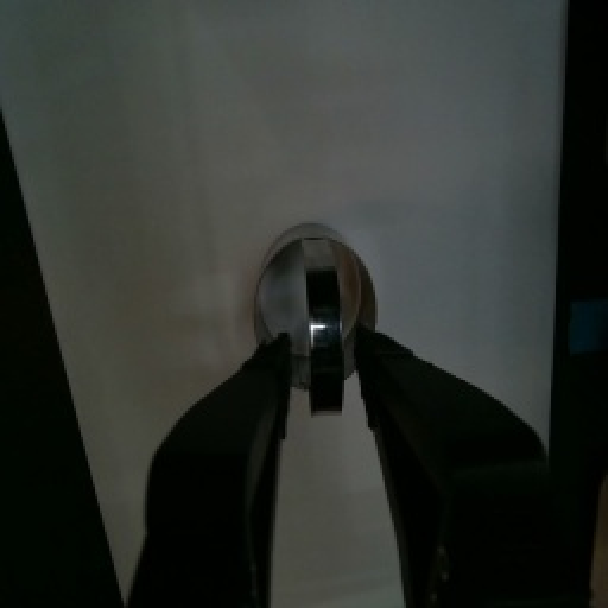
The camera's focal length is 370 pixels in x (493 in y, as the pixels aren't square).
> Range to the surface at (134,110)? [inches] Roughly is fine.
7 inches.
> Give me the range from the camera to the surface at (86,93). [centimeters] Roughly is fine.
17 centimeters.
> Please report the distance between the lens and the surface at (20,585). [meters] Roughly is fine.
0.23 meters.
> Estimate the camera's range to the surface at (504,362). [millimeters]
214 millimeters.
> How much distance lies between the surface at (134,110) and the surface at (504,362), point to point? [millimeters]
220 millimeters.
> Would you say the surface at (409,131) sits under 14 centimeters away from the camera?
No.
